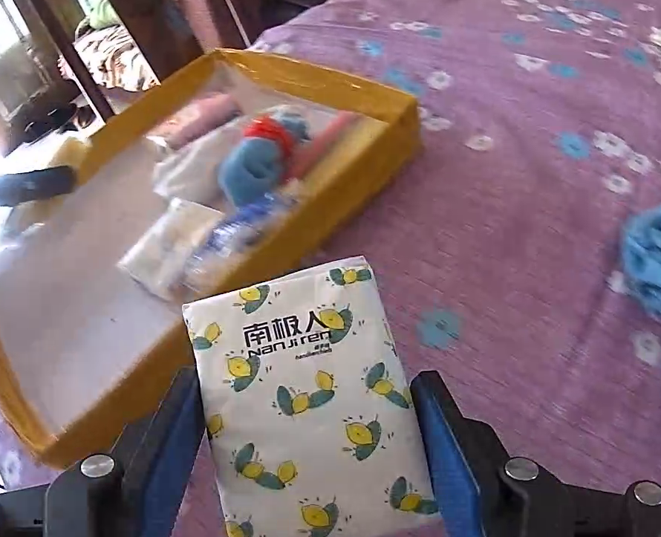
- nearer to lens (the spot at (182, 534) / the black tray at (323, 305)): Not in frame.
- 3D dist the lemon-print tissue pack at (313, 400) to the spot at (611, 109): 33.9 centimeters.
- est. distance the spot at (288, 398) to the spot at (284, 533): 3.3 centimeters.
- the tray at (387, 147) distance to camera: 28.1 centimeters.
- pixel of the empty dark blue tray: Empty dark blue tray not found.
